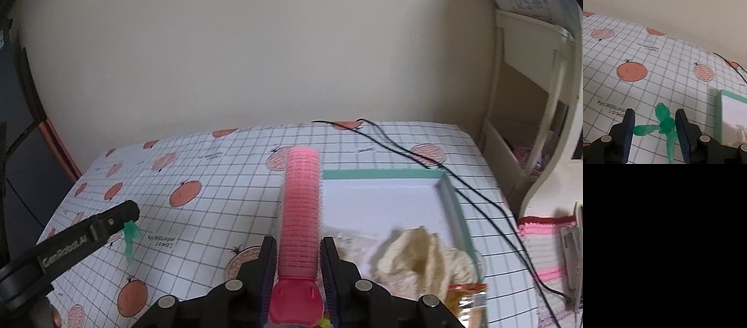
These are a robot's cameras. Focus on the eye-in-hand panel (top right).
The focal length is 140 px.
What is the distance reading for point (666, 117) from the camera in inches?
5.00

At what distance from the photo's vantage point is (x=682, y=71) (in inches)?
14.31

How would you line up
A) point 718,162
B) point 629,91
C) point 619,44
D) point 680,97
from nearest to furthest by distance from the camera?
point 718,162, point 629,91, point 680,97, point 619,44

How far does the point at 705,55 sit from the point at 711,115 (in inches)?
8.77

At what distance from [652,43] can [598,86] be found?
0.703 feet

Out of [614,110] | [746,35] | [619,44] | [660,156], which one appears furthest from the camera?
[746,35]

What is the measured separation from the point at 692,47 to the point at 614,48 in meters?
0.25

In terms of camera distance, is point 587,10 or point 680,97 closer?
point 680,97

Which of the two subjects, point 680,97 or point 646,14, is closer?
point 680,97

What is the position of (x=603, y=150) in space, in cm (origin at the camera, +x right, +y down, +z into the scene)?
(-3.3, 3.9, 6.6)

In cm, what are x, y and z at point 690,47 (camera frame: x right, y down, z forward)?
(8.6, -11.1, 44.8)

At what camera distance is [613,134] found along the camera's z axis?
8.2 centimetres

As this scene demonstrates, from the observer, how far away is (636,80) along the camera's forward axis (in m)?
0.30

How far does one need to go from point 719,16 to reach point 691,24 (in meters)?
0.10

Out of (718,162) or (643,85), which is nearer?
(718,162)

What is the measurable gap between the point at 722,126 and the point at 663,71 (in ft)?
0.61

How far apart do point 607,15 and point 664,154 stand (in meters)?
0.52

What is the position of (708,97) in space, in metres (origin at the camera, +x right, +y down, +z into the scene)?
(0.108, 0.037, 0.330)

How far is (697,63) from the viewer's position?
40.7cm

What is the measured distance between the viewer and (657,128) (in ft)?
0.41

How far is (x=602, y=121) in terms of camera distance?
0.22 m

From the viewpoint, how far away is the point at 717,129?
259mm

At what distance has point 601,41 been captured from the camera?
14.04 inches
